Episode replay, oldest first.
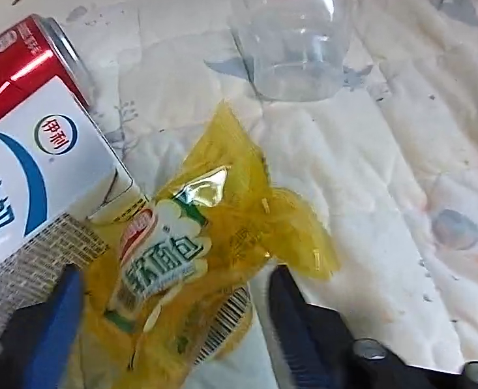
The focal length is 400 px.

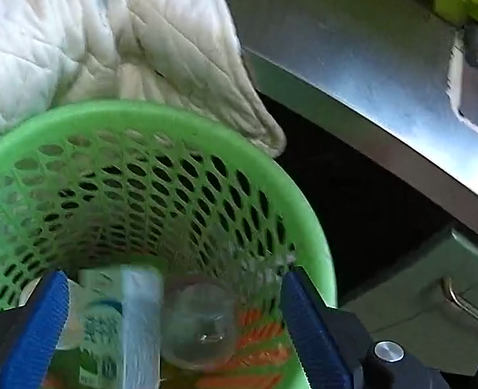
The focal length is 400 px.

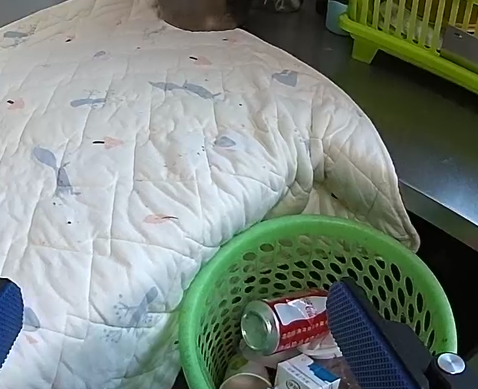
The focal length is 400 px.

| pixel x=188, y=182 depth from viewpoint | 37.1 centimeters. |
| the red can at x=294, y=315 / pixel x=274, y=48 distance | 40.0 centimeters. |
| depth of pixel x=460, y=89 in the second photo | 30.4 centimeters. |
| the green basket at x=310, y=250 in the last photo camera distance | 45.9 centimeters. |
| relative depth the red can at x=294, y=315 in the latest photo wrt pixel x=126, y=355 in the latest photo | 10.4 centimeters. |
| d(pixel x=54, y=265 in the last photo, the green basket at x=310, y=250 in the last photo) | 28.3 centimeters. |
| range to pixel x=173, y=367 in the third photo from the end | 11.5 centimeters. |
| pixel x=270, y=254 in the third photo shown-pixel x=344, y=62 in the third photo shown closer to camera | Pixel x=270, y=254 in the third photo shown. |
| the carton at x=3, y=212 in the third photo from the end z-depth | 12.5 centimeters. |
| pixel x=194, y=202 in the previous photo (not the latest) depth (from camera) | 35.5 centimeters. |
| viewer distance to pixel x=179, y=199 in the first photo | 11.8 centimeters. |
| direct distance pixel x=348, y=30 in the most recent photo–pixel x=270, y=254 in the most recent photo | 35.5 centimeters. |
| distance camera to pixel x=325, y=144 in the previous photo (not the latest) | 32.0 centimeters. |
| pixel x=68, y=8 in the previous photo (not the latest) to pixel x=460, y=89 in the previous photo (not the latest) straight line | 32.2 centimeters. |
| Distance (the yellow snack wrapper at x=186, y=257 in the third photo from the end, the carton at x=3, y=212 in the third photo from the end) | 7.3 centimeters. |
